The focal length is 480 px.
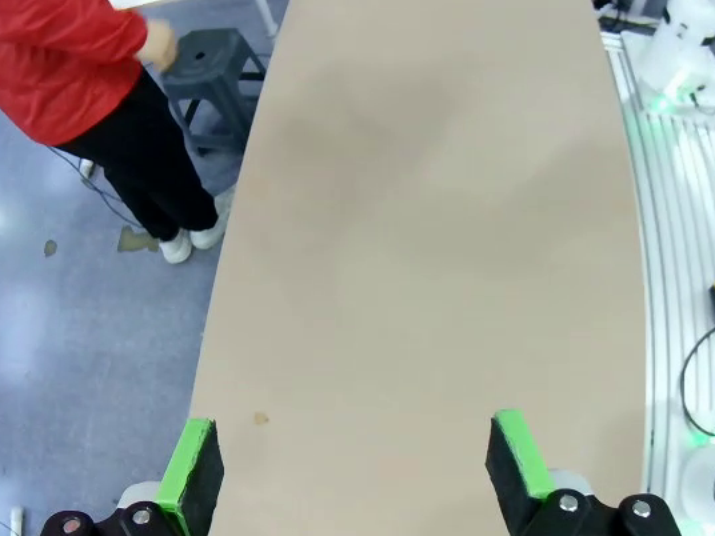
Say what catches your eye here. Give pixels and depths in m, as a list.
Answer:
- grey stool [203,59]: 1.474 m

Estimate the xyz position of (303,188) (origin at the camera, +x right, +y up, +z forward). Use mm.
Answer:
(-79, 117, 701)

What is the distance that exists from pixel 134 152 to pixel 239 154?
2.601 feet

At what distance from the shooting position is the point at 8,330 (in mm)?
1712

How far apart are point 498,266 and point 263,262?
320 mm

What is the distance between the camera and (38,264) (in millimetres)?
1800

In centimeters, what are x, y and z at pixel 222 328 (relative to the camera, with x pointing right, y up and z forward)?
(-18.5, -8.2, 64.0)

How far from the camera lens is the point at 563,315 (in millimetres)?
587

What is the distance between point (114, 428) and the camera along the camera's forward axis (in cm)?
152.1

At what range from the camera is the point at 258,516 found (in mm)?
545

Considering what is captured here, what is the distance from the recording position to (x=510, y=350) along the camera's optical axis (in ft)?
1.904

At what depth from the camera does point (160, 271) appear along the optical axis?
1.705 metres

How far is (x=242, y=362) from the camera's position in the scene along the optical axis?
2.034 feet

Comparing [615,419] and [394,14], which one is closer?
[615,419]

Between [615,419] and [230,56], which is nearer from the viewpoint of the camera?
[615,419]

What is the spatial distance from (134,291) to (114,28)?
3.898ft

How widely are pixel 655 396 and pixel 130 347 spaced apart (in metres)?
1.629
